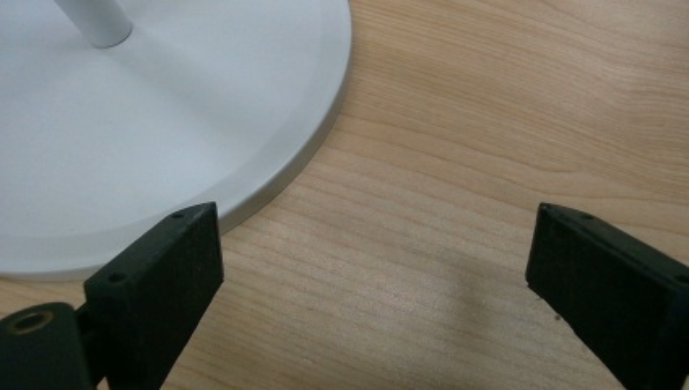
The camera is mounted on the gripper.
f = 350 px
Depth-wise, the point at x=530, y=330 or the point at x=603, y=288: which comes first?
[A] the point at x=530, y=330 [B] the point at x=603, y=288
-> [B]
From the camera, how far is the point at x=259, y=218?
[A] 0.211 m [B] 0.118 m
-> [B]
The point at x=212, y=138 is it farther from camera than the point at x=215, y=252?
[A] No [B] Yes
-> [B]
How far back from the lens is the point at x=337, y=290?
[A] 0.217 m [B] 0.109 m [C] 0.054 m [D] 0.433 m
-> [B]
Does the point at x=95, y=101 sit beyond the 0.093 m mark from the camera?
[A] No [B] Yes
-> [B]
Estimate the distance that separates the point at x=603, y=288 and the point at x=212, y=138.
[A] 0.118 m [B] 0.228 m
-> [A]
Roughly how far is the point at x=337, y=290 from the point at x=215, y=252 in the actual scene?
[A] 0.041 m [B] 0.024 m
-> [A]
